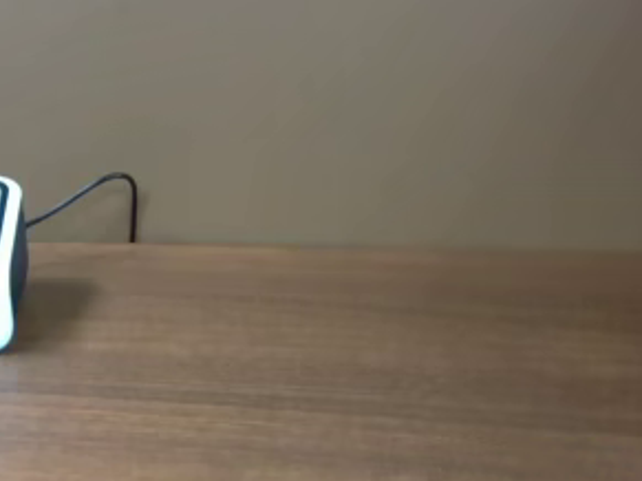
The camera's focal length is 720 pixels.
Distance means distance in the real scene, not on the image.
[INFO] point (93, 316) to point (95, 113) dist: 18.2 centimeters
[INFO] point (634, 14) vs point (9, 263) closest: point (9, 263)
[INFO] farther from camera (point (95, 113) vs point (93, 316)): point (95, 113)
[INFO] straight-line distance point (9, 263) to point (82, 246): 16.7 centimeters
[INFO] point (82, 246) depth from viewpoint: 61.9 centimeters
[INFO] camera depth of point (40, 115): 58.5 centimeters
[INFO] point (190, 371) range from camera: 45.1 centimeters
